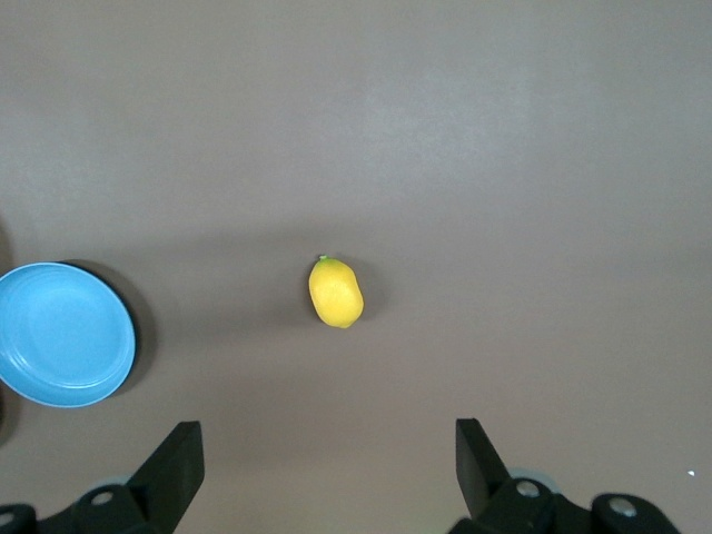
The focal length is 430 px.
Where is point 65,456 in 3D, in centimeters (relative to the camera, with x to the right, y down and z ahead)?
(-42.5, 27.3, 61.8)

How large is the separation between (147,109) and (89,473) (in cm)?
52.3

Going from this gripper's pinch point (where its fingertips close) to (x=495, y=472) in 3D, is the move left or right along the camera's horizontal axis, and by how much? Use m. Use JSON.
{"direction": "right", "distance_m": 0.047}

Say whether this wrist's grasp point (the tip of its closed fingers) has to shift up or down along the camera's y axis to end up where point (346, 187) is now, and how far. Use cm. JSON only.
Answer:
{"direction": "up", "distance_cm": 16.1}

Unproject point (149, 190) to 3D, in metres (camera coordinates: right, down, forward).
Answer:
(-0.263, -0.098, 0.539)

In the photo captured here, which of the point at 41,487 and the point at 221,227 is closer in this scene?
the point at 221,227

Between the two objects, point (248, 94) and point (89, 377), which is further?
point (89, 377)

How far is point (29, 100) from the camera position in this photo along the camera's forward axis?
51.7 centimetres

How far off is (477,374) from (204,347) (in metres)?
0.375

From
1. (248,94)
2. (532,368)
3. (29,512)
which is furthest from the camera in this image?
(532,368)

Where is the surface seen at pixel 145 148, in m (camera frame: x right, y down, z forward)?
(-0.264, -0.149, 0.528)

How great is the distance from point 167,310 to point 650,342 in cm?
65.3

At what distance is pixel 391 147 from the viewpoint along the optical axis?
527 millimetres

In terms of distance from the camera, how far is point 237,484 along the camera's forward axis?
62.8cm

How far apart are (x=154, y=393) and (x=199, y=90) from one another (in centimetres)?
40.8

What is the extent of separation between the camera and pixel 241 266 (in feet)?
1.836

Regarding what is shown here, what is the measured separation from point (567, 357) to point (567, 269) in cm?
12.4

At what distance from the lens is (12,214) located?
1.788 feet

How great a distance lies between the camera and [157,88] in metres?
0.514

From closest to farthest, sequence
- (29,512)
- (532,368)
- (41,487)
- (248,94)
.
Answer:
(29,512) < (248,94) < (532,368) < (41,487)

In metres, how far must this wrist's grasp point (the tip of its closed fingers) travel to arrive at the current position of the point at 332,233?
0.401

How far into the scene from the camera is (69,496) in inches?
24.90

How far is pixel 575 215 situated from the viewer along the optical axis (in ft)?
1.786

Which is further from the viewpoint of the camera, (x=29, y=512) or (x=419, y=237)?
(x=419, y=237)

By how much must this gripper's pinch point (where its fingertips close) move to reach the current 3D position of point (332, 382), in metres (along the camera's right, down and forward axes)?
(-0.026, 0.096, 0.430)

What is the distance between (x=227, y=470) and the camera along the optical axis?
24.52 inches

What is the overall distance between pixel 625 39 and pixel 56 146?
0.699m
